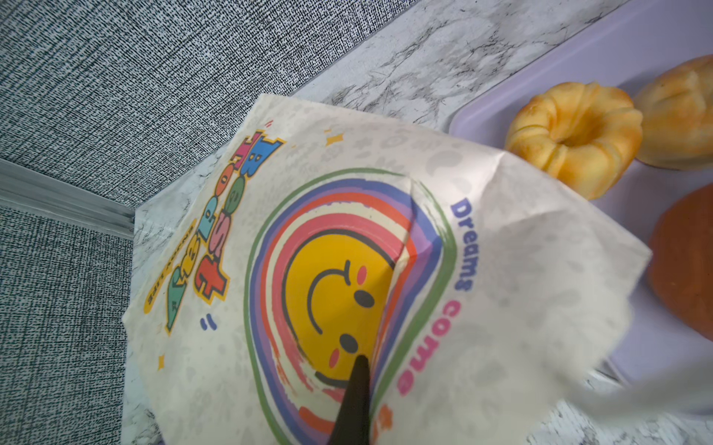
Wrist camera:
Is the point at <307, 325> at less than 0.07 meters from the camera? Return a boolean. False
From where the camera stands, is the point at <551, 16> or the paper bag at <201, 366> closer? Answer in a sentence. The paper bag at <201, 366> sits closer.
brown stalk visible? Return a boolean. False
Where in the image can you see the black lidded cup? I don't see a black lidded cup.
